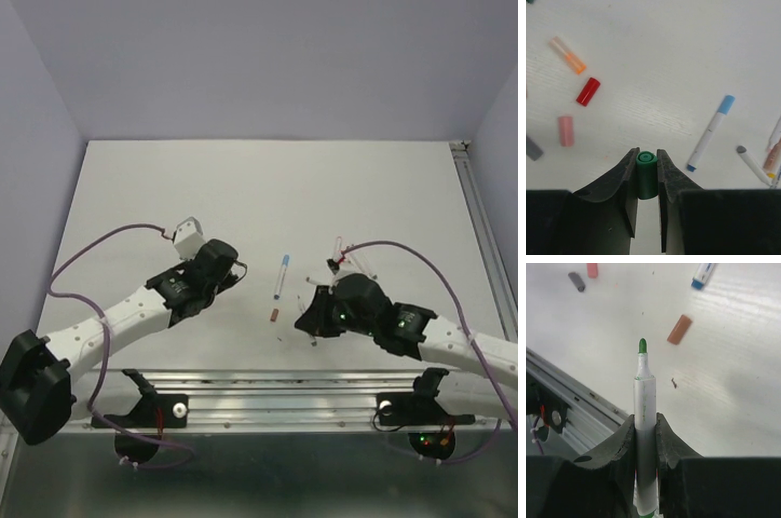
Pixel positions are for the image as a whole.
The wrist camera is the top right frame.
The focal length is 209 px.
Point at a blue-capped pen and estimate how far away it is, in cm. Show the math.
Pixel: (710, 133)
Endpoints: (688, 170), (731, 95)
Size in pixels = √((731 − 688)² + (170 − 95)²) = 86 px
True size ≈ 12.3 cm
Distance from the camera = focal length × true size ÷ size in pixels = 209 × 12.3 ÷ 86 = 29.9 cm
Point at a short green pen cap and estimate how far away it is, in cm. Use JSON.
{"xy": [645, 172], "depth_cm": 12.0}
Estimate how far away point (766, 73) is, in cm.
33.2
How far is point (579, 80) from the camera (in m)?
0.219
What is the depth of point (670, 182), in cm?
8.6
